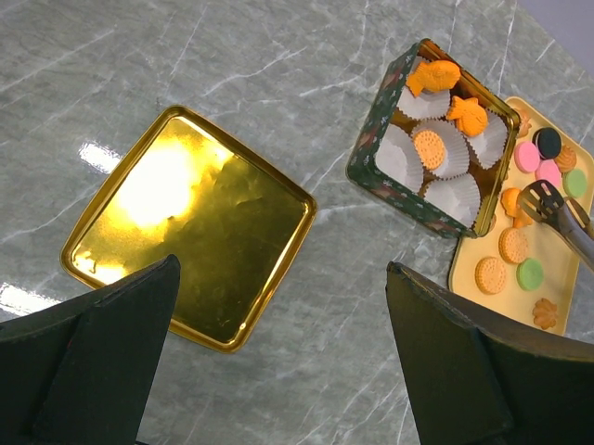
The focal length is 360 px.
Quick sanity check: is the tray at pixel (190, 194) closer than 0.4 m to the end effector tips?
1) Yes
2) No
1

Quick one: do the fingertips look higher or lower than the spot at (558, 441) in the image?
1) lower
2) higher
2

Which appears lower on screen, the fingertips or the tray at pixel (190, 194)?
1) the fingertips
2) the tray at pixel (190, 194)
1

